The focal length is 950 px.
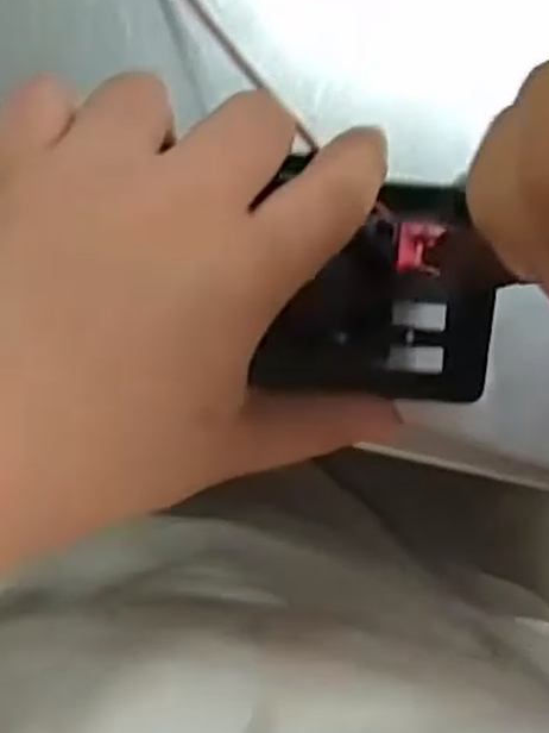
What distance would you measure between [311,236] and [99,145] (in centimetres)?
5.6

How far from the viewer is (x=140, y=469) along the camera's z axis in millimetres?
220

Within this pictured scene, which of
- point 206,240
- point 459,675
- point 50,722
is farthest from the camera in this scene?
point 459,675

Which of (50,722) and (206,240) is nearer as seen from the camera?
(206,240)

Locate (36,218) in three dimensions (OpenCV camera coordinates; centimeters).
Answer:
(-5.3, -3.3, 20.7)

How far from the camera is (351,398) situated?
0.869 ft

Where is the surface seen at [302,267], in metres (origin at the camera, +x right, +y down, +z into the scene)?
(0.007, -0.025, 0.234)

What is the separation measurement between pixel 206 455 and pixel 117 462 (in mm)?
27

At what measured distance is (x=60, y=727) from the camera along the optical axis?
0.820 ft

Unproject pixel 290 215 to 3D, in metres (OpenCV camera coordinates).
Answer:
(0.004, -0.036, 0.229)

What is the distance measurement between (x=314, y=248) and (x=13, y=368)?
8.0 cm

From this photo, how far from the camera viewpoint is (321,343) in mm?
259

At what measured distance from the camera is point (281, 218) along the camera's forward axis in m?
0.228

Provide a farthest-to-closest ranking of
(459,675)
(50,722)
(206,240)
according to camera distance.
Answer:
(459,675) > (50,722) > (206,240)

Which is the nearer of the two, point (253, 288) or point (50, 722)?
point (253, 288)

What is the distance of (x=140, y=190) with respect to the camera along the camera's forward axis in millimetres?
212

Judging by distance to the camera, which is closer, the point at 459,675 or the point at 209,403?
the point at 209,403

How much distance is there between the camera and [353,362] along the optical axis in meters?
0.263

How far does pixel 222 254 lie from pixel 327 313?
52mm

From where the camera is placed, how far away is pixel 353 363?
0.263 m

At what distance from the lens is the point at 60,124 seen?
0.759 ft

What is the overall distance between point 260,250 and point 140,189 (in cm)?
3.1

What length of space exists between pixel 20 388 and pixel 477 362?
134 millimetres
